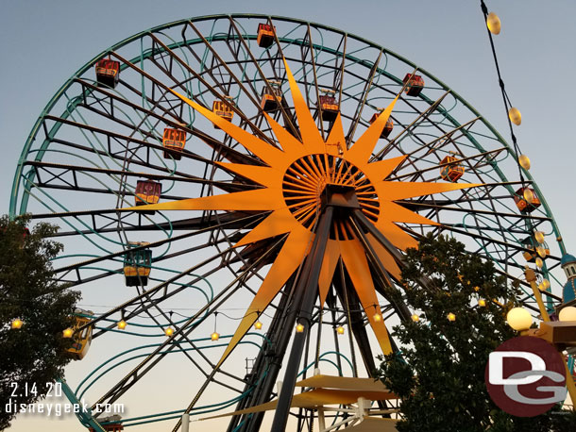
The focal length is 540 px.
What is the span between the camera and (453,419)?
7.52m

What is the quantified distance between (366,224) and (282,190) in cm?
240

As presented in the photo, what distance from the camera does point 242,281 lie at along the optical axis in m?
13.8

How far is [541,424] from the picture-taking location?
707 cm

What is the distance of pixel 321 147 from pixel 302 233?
2741 mm

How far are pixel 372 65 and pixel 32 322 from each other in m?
15.5

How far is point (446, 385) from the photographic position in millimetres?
7621

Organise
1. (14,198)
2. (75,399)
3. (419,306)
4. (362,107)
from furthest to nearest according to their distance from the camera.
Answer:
1. (362,107)
2. (14,198)
3. (75,399)
4. (419,306)

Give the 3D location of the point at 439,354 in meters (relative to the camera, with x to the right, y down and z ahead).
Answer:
(2.30, 2.10, 8.12)

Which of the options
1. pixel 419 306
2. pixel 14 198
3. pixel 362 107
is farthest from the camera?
pixel 362 107

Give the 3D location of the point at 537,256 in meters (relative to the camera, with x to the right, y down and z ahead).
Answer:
(8.49, 1.36, 18.19)

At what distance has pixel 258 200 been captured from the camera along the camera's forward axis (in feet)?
45.1

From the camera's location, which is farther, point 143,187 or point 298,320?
point 143,187

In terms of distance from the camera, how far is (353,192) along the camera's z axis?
14.0m

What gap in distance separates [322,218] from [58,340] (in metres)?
6.61

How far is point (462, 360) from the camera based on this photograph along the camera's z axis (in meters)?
8.01

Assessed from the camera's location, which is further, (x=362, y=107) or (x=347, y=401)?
(x=362, y=107)

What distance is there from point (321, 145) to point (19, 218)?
8042mm

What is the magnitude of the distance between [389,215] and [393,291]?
18.7ft

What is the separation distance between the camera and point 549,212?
19828 mm

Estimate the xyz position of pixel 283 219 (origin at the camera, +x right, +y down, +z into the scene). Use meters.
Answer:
(-0.11, 0.09, 13.93)

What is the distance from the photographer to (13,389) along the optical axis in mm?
8938
